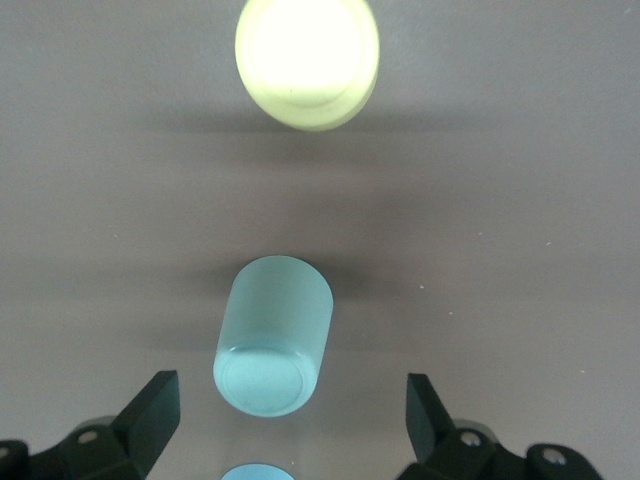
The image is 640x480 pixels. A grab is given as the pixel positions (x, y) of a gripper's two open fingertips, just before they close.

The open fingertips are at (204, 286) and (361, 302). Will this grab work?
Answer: No

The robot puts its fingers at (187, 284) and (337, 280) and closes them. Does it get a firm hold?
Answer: No

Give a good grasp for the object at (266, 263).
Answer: [[202, 331], [337, 355]]

